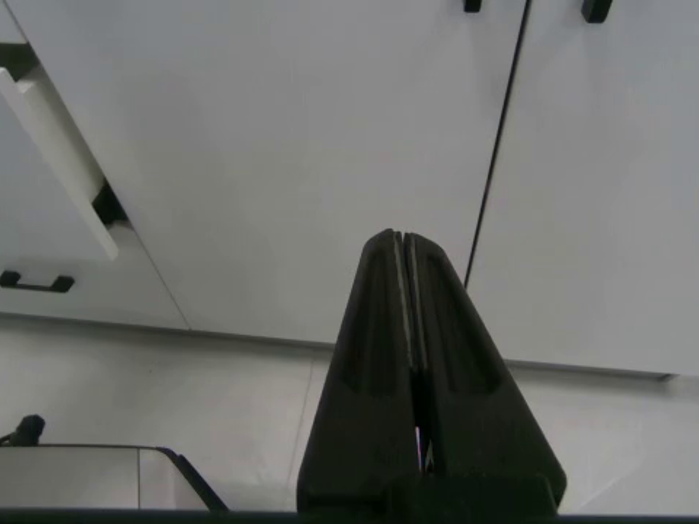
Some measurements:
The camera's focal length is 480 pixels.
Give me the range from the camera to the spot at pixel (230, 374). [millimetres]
roughly 783 mm
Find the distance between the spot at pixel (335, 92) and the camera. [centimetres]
roughly 39.7 cm
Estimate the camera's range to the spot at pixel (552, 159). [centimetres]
roughly 41.7 cm
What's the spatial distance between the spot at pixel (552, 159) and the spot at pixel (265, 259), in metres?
roughly 0.344 m
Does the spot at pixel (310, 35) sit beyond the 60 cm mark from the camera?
no
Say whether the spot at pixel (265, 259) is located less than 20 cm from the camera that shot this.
no
